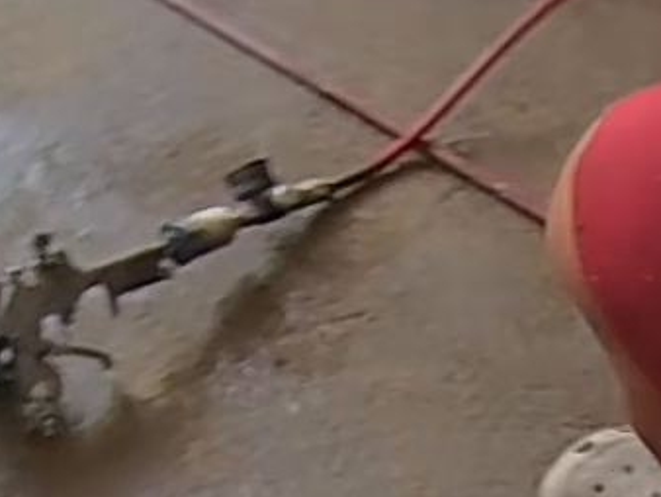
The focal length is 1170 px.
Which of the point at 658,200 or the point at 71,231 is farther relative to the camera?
the point at 71,231

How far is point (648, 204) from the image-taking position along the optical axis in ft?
1.37

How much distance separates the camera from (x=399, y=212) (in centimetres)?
109.4

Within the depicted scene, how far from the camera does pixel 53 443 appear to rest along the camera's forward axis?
2.928 ft

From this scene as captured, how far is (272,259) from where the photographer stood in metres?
1.05

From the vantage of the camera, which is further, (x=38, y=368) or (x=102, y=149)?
(x=102, y=149)

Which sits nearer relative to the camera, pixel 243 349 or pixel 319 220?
pixel 243 349

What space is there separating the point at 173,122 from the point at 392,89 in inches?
9.55

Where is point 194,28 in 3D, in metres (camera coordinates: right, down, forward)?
(-0.144, -0.233, 1.269)

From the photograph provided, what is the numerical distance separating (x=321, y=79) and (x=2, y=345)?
50.1cm

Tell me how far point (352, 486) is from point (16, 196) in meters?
0.44

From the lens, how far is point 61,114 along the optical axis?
3.797 feet

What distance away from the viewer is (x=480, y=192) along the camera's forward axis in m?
1.12

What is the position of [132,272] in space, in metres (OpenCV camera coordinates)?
(-0.160, 0.020, 0.947)

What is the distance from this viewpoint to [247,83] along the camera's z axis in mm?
1206

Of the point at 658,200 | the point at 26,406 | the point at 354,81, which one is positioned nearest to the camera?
the point at 658,200

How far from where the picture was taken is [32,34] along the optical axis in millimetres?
1221

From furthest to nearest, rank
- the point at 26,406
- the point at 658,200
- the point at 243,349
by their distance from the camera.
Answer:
1. the point at 243,349
2. the point at 26,406
3. the point at 658,200

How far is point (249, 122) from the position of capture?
1170 mm

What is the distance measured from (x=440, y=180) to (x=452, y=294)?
0.468 ft

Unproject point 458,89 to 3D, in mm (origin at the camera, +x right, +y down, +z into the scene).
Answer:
(128, -158, 1178)

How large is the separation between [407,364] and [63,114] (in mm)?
437

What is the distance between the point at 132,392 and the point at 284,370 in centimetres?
12.4
